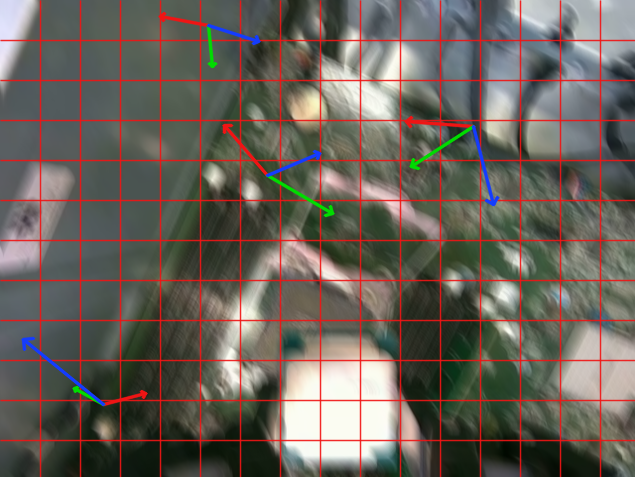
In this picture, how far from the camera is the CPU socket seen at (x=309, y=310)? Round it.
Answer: 22 cm
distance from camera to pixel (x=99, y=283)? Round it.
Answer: 17 cm
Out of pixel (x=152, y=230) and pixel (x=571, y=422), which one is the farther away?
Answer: pixel (x=571, y=422)
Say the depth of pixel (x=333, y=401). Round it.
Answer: 14 cm
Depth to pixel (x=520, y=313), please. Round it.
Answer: 23 cm
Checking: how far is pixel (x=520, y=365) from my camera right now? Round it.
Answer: 23 cm
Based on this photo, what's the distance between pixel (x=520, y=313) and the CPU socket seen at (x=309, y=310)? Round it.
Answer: 12 cm
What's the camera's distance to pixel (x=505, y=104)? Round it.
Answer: 23 cm
